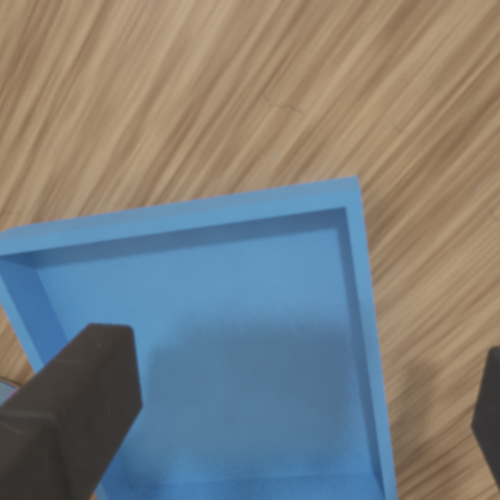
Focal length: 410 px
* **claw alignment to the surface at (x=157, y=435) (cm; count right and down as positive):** -5.7, 6.1
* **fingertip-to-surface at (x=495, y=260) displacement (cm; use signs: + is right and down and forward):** 5.3, -1.1, 4.1
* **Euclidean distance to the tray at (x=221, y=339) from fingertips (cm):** 5.3
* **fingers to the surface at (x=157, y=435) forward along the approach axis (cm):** 4.3
